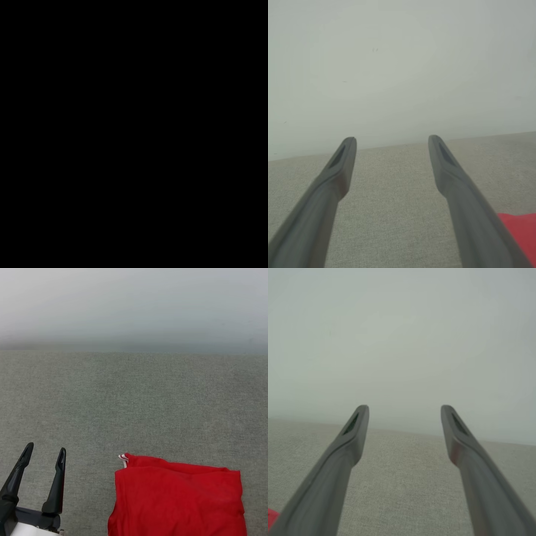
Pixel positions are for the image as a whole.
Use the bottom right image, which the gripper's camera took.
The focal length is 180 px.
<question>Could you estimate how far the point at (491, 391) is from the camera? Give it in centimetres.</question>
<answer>58.3 centimeters</answer>
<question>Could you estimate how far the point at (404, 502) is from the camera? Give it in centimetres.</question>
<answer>29.1 centimeters</answer>
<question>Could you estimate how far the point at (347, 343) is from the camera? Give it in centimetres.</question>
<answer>60.5 centimeters</answer>
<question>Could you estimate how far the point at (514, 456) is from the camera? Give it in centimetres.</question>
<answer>41.1 centimeters</answer>
